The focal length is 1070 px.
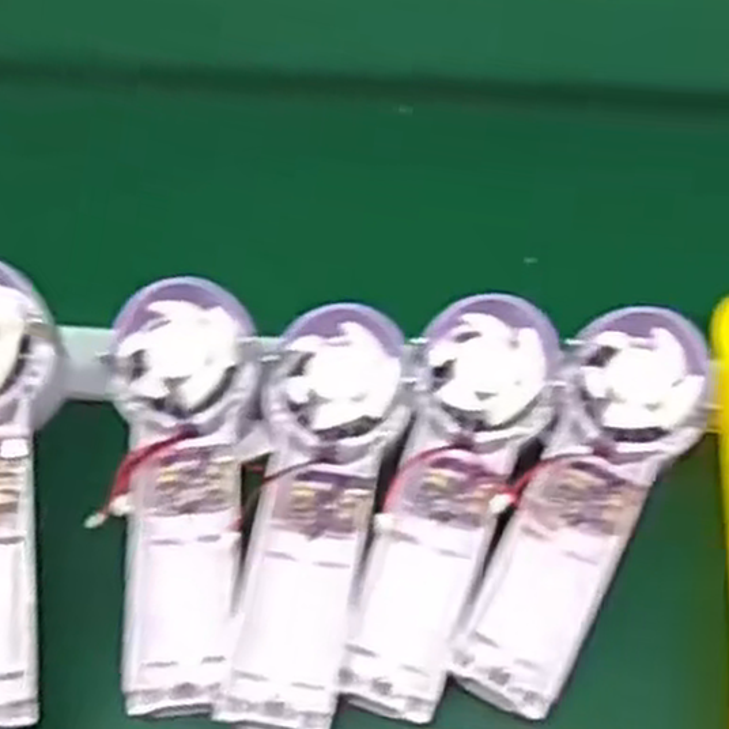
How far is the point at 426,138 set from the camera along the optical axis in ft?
3.644

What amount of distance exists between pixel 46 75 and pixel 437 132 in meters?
0.394

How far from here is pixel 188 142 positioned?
1.022 metres

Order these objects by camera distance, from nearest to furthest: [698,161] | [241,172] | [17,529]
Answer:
[17,529]
[241,172]
[698,161]

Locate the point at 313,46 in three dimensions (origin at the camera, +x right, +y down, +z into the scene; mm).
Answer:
(-52, -328, 1089)

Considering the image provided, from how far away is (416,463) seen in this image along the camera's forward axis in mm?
461

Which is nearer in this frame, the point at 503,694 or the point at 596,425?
the point at 503,694

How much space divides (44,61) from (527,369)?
2.109ft

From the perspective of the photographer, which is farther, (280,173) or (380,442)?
(280,173)

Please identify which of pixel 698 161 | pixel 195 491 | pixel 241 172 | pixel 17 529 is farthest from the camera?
pixel 698 161

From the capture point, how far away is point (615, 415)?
1.504ft

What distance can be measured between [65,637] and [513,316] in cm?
24.1

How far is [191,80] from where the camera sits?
1.019 meters

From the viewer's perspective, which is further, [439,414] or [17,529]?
[439,414]

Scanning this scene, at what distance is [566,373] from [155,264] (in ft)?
2.046

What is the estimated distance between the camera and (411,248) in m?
1.139

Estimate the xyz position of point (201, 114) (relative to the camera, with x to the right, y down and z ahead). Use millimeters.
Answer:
(-156, -241, 1026)

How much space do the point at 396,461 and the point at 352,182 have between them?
677 mm

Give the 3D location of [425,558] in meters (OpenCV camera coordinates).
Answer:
(0.025, 0.079, 0.445)

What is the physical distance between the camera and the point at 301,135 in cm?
106.7

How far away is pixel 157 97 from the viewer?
3.281 feet

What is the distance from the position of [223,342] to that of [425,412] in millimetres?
92

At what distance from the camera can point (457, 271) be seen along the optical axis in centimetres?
115.4
